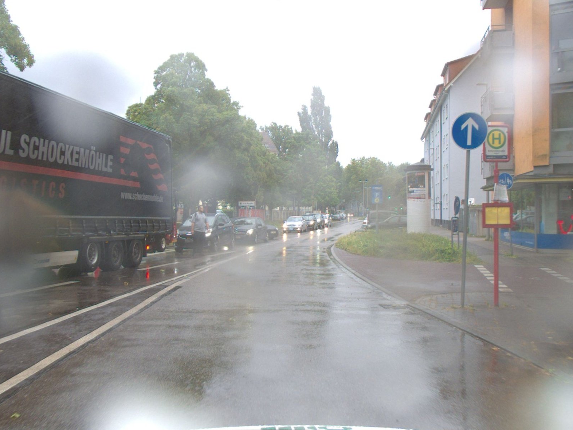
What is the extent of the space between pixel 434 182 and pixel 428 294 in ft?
9.29

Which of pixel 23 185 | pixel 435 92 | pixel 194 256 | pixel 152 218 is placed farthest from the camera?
pixel 194 256

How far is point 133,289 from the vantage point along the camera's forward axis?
10.8 metres

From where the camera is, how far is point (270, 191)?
237 feet

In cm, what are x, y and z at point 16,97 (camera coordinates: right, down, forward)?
(-539, -223, 1142)

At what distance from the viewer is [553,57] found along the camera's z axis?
9.14 m

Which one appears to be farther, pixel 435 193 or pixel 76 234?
pixel 76 234

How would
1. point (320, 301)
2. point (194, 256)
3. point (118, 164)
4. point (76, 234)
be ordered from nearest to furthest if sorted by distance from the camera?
point (320, 301) → point (76, 234) → point (118, 164) → point (194, 256)

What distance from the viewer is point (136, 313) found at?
28.1 feet

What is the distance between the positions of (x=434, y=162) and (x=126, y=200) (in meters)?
9.43

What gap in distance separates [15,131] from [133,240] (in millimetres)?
5935

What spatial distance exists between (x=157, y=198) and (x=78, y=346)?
1229 cm

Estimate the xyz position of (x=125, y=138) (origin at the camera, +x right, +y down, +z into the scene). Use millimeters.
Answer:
(-4518, -2057, 16182)

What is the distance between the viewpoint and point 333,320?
8417 mm

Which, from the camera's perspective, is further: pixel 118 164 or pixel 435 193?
pixel 118 164

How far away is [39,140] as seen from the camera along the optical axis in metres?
12.1

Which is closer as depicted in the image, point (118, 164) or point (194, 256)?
point (118, 164)

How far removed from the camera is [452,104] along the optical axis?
9.65 metres

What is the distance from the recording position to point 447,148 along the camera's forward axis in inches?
383

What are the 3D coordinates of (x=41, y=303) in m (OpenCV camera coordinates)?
(-5.24, 1.80, 12.30)

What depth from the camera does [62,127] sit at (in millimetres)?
13074

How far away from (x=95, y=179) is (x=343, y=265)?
804 cm

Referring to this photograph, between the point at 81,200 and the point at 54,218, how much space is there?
2.95ft
